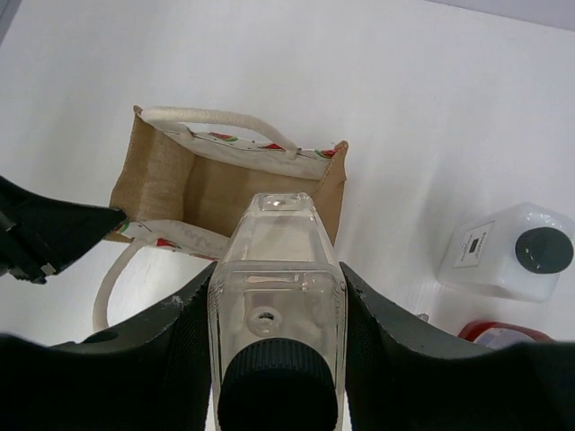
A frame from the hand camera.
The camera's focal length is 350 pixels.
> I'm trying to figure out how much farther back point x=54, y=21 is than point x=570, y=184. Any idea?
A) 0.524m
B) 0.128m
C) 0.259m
B
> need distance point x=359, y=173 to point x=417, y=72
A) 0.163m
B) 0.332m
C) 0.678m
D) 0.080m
A
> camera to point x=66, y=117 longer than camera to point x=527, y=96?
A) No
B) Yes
B
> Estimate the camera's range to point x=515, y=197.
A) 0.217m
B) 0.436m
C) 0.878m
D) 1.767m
B
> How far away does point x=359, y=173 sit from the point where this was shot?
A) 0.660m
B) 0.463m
B
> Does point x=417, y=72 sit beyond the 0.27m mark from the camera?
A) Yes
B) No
A
